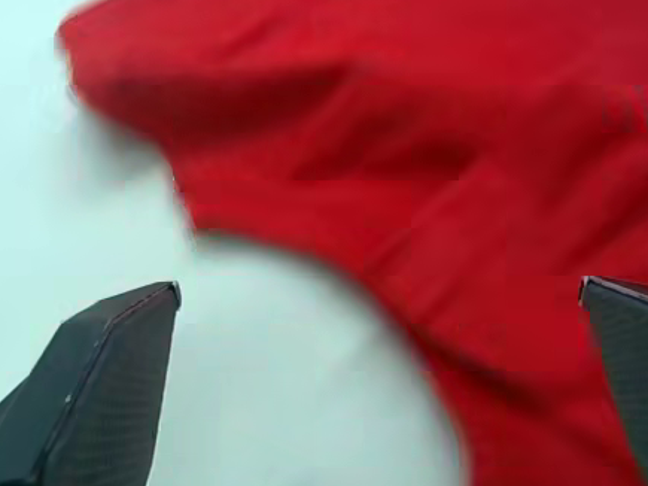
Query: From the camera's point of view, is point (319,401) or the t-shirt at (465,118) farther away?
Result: t-shirt at (465,118)
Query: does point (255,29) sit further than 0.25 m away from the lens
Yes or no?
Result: no
